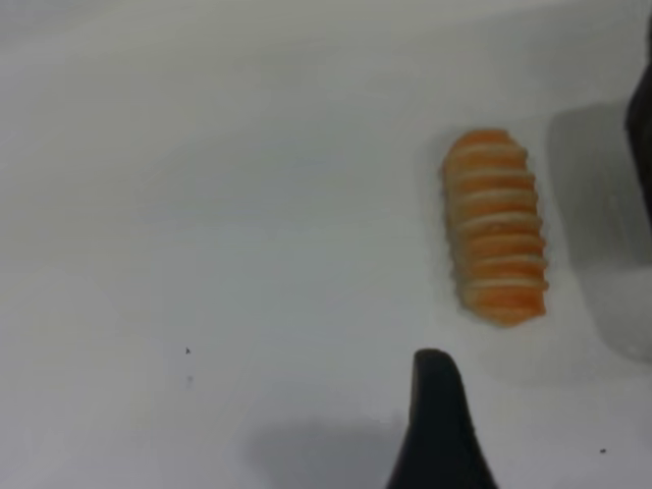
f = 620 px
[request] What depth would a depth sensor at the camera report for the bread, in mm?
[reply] Roughly 437 mm.
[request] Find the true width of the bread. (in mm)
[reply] Looks like 64 mm.
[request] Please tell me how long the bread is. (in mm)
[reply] It measures roughly 146 mm.
